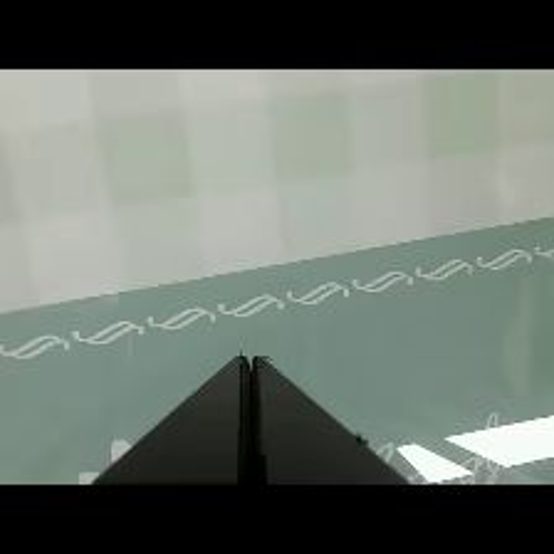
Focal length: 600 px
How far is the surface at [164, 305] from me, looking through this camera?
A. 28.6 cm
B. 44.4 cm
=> A
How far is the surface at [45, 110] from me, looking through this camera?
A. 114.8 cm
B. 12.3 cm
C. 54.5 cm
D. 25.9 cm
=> D
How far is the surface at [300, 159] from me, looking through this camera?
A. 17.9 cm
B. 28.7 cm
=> B
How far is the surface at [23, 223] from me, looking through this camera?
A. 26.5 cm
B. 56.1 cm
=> A
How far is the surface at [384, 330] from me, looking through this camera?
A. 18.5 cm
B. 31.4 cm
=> B
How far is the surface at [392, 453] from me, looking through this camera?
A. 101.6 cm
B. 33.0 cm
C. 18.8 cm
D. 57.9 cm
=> B
